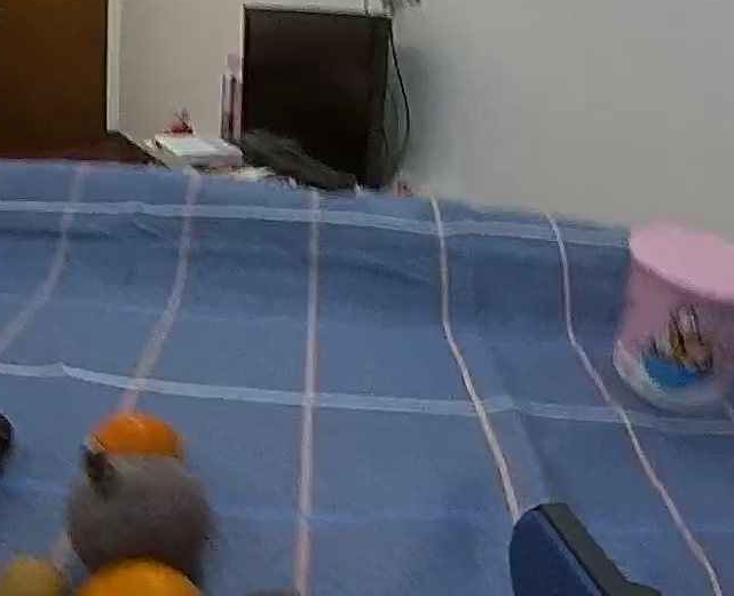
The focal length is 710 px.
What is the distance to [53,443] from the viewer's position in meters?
0.29

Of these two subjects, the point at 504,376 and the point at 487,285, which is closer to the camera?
the point at 504,376

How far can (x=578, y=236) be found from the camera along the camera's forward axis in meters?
0.50

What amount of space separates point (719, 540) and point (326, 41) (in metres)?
1.72

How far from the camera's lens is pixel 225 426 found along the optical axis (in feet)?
1.06

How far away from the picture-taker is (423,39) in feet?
5.55

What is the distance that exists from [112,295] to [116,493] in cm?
25.4

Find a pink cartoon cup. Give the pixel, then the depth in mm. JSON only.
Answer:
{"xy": [692, 318], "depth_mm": 375}

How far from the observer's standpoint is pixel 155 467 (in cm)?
22.0

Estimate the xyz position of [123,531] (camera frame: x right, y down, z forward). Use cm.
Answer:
(-7.4, 7.3, 20.1)

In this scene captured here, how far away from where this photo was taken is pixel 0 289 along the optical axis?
1.389ft

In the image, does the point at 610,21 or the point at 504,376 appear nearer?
the point at 504,376

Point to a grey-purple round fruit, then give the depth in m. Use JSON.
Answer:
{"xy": [142, 513], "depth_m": 0.205}

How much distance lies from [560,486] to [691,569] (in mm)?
74

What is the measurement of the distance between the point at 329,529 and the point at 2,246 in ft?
1.10

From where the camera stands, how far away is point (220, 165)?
2.14 meters

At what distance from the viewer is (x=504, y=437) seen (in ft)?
1.10

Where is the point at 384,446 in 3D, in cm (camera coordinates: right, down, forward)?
(0.9, 6.9, 32.4)

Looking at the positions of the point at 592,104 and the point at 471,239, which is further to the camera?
the point at 592,104
